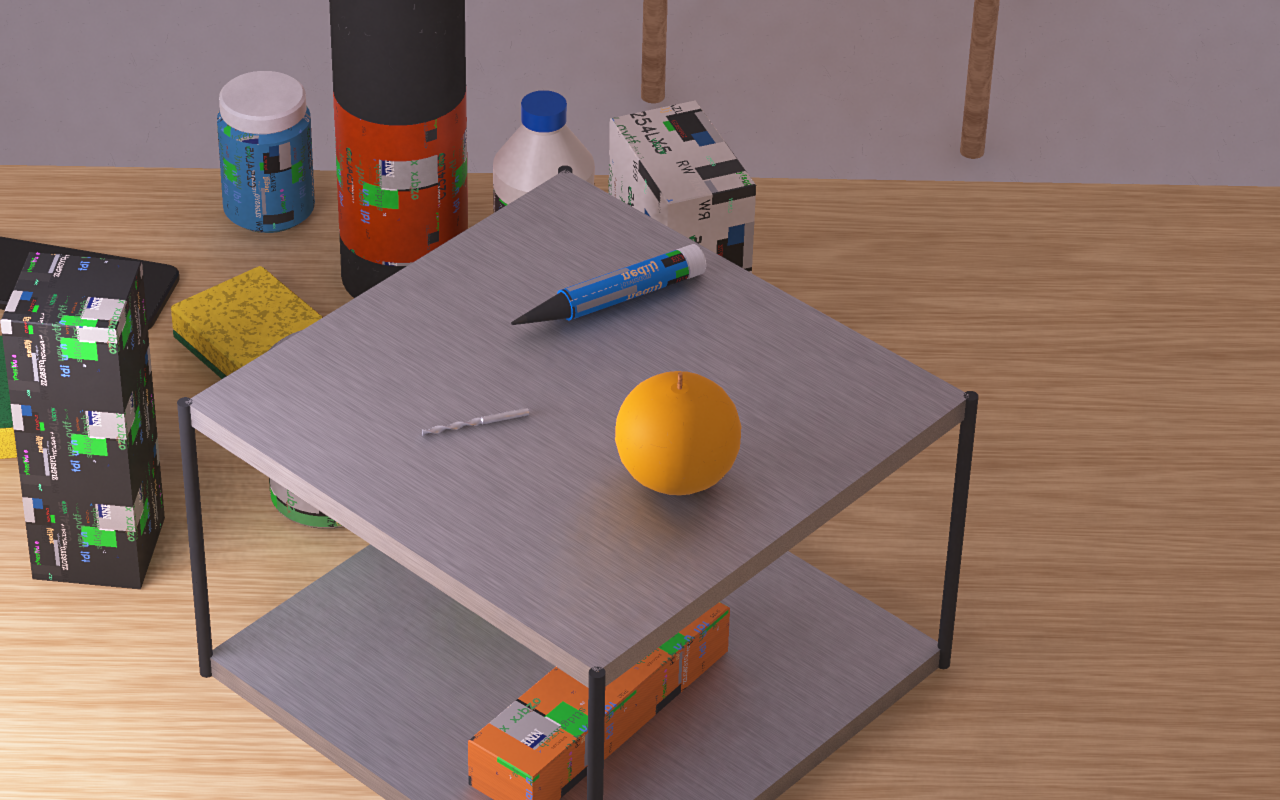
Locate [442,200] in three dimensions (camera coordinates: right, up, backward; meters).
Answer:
(-0.132, 0.133, -2.309)

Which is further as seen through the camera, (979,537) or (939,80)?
(939,80)

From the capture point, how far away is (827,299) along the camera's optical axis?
7.798 feet

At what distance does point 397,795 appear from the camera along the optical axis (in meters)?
1.990

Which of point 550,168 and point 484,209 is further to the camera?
point 484,209

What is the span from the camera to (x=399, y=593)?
211.6cm

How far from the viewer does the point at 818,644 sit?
2.089m

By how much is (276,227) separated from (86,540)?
373 mm

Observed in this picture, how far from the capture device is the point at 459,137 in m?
2.294

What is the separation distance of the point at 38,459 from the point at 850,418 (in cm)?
49.7

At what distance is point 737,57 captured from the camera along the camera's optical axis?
4.114 metres

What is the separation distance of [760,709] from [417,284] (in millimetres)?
322

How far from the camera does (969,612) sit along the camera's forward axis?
213.5 cm

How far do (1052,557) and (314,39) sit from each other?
2.121m

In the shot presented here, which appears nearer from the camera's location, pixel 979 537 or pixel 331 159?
pixel 979 537

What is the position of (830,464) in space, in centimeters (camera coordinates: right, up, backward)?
(10.5, -3.6, -191.6)

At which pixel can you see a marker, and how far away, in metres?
(619, 286), 2.012 metres

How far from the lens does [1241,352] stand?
7.679ft
